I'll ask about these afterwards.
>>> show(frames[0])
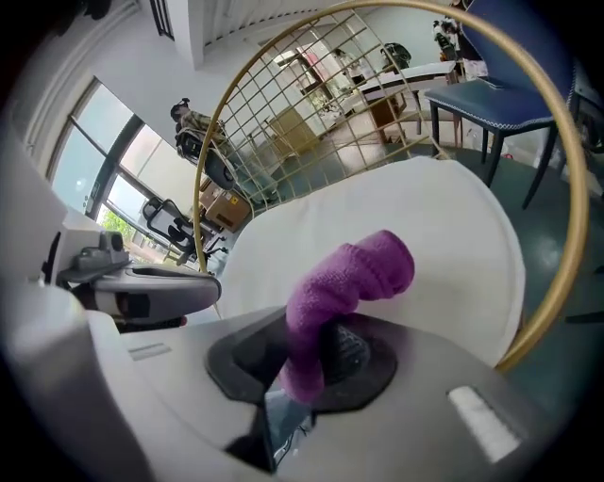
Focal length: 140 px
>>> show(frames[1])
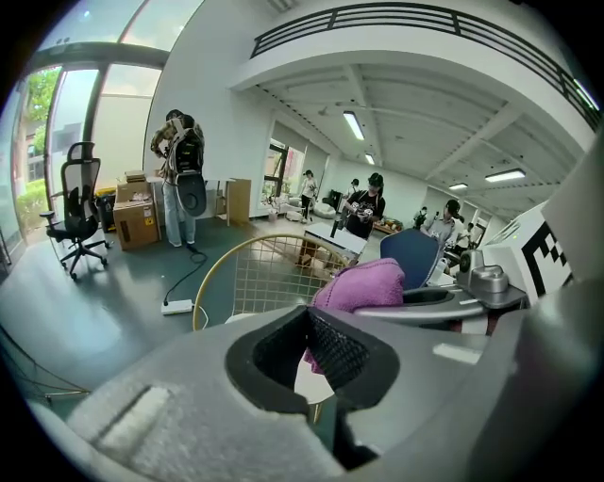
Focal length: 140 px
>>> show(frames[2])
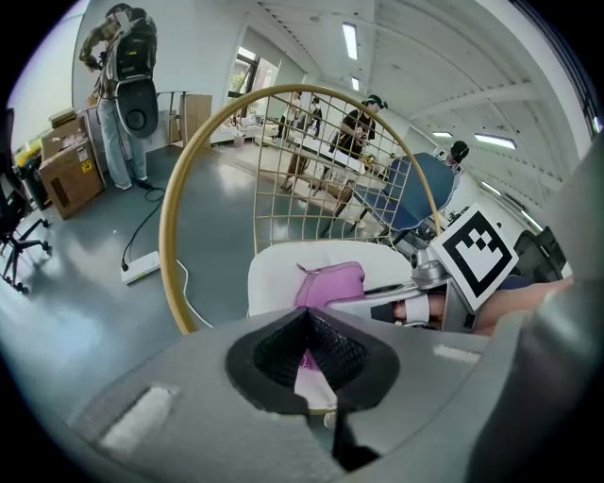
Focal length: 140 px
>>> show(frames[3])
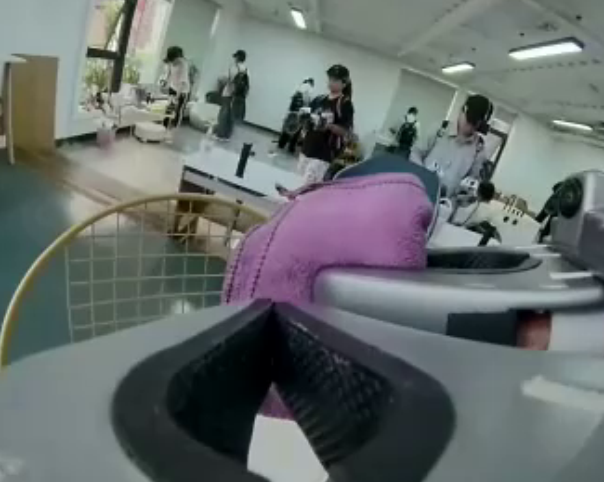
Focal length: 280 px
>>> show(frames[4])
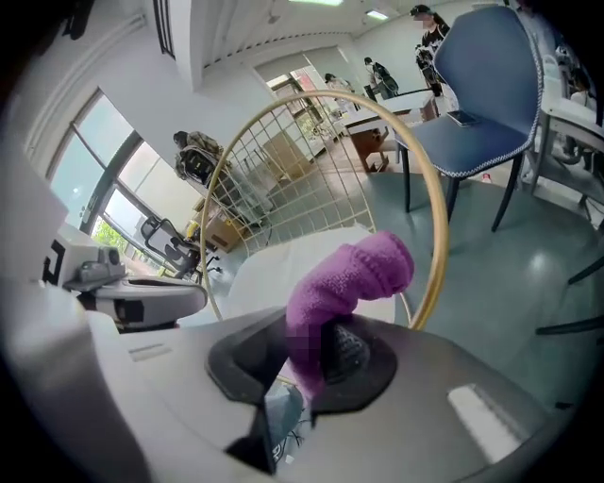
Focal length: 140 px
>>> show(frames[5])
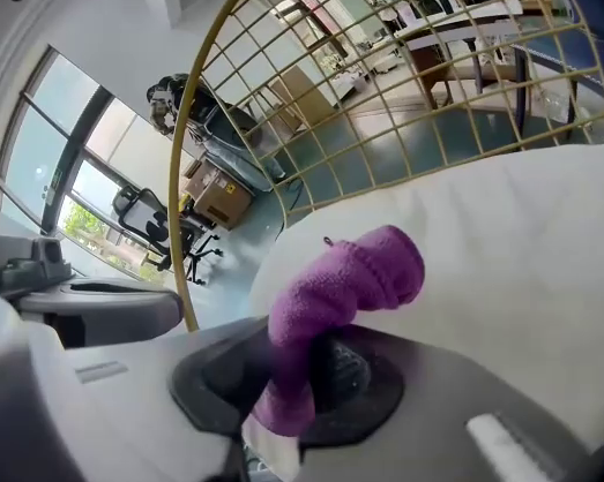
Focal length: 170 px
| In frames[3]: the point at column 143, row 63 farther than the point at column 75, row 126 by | 907 mm |
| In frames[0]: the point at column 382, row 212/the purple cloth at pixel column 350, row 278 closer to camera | the purple cloth at pixel column 350, row 278 |
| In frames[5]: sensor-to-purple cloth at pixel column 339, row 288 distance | 73 mm |
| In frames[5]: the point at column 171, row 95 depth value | 808 mm |
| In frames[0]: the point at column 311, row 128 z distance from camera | 2493 mm |
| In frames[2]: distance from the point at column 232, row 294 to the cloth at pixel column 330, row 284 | 566 mm |
